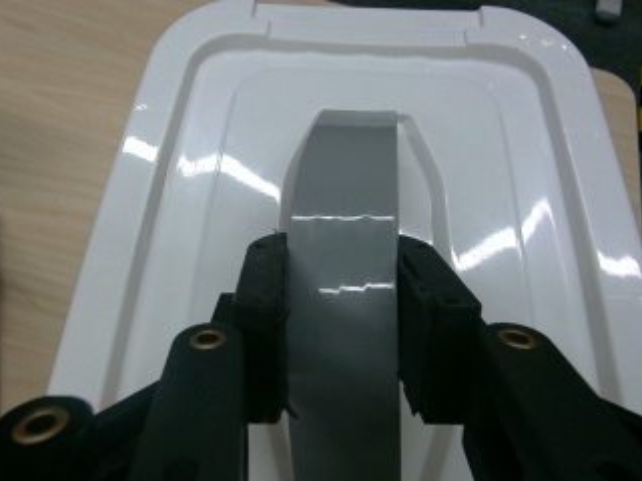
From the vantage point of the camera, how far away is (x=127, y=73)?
31.3cm

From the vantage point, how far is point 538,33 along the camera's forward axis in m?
0.18

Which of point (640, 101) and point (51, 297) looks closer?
point (51, 297)

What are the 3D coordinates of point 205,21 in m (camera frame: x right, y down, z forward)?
(-0.050, -0.094, 0.184)

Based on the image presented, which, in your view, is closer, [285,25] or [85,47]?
[285,25]

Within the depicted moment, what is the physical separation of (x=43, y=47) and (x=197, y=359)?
35.9 centimetres

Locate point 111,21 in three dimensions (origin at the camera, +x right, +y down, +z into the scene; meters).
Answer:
(-0.167, -0.175, 0.336)

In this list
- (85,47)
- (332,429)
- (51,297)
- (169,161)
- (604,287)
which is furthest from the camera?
(85,47)

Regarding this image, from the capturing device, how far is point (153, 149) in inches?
6.21

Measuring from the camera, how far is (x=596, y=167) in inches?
5.72

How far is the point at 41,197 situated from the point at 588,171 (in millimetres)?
286

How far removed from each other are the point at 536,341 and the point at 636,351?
5.9 centimetres

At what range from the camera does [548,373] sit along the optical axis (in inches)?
2.45

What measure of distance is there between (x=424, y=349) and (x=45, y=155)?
0.29 m

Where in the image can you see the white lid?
(175, 201)

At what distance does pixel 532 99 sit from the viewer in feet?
0.57

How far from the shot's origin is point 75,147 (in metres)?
0.28

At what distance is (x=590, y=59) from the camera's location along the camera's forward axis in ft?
4.28
